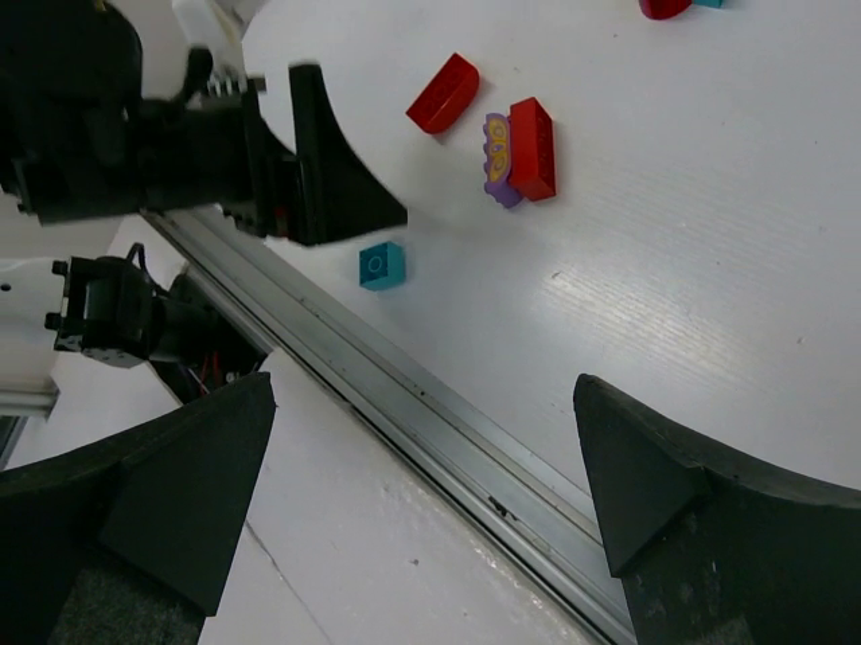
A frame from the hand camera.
(1) If the gripper pulled the purple lego at [498, 131] sideways toward itself, which way would the purple lego at [498, 131] slide, right or left, from the camera's view?
Solution: left
(2) In a 180-degree rotated copy of this photo, is the gripper to the right of the purple lego at [498, 131]?
Solution: yes
(3) Should an alarm that triggers when the small teal brick at [381, 262] is right of the gripper in the camera view stay silent?
Solution: yes
